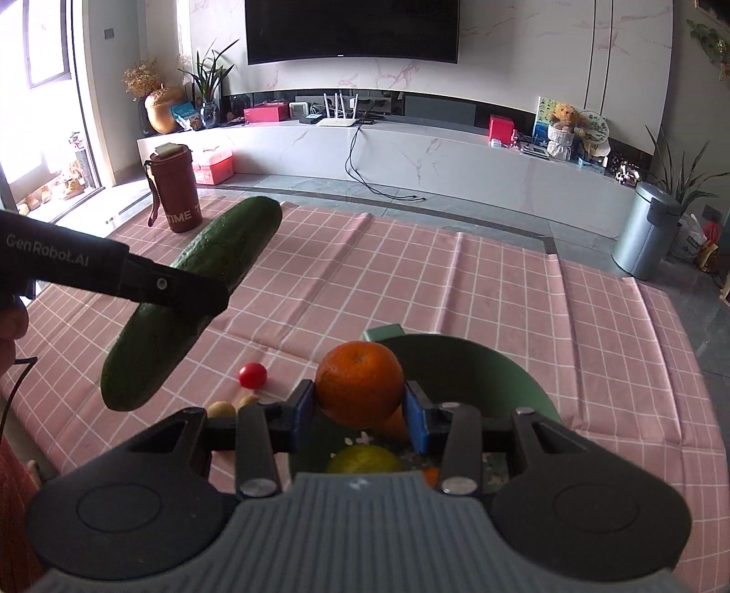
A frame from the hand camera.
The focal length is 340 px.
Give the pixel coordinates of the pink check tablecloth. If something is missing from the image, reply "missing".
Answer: <456, 283>
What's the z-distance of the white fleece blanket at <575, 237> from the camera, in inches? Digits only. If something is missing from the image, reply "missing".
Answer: missing
